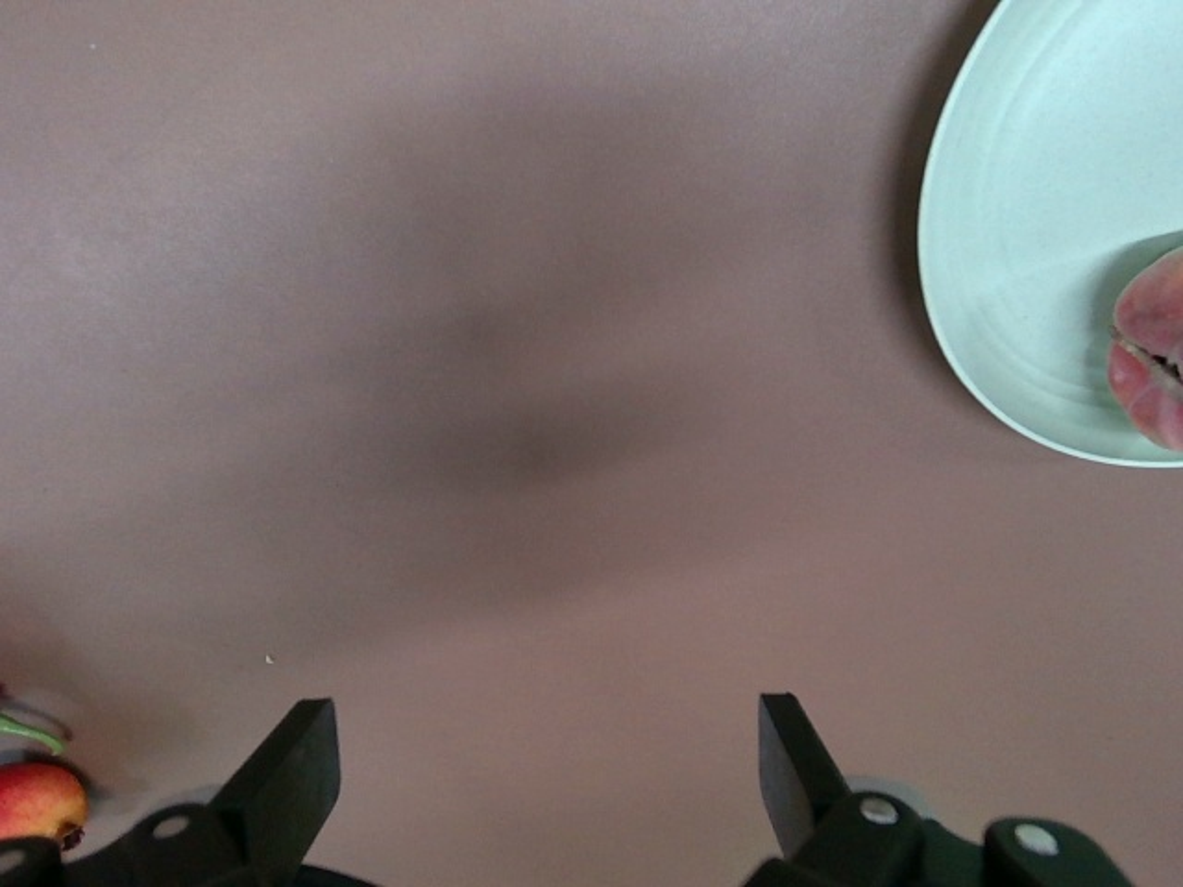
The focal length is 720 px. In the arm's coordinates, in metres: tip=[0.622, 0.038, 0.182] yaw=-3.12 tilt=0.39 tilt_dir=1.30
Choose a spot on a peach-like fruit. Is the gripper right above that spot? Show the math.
Peach-like fruit: at (1156, 370)
Where the gripper would land: (615, 385)
Error right in the image ≈ 0.202 m
Error up in the image ≈ 0.032 m
Image right, in the arm's axes = (cos(yaw), sin(yaw)) = (cos(-3.12), sin(-3.12)) = (-1.000, -0.022)
Image up, in the arm's axes = (-sin(yaw), cos(yaw)) = (0.022, -1.000)
Move = error right × image right + error up × image up = 0.202 × (-1.000, -0.022) + 0.032 × (0.022, -1.000) = (-0.201, -0.036) m
New position = tip + move = (0.622, 0.038) + (-0.201, -0.036) = (0.421, 0.002) m
Distance to move = √((-0.201)² + (-0.036)²) = 0.204 m
Lined up (within 0.02 m)? 0.204 ≥ 0.02, so no
